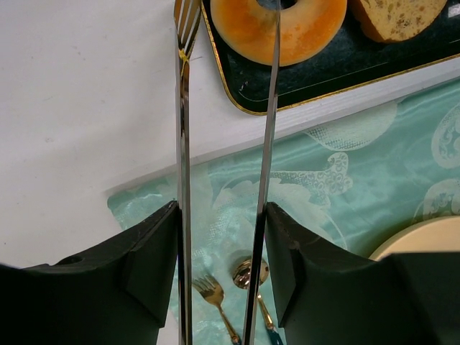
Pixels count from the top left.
Input: Shove the toast slice located at (395,18) toward the bread located at (280,32): does it go left or right in this picture?
(a) right
(b) left
Output: b
Input: Which sits closer to the frame's left border: the toast slice located at (395,18) or the bread located at (280,32)?
(a) the bread
(b) the toast slice
Output: a
Input: Where would the tray located at (345,65) land, bottom or top, once the image is given a quarter-turn clockwise?
(a) top
(b) bottom
Output: b
Input: If a hook dragged the tray located at (345,65) horizontally until it lined up with the picture's centre, would it move left or right?
(a) right
(b) left
Output: b
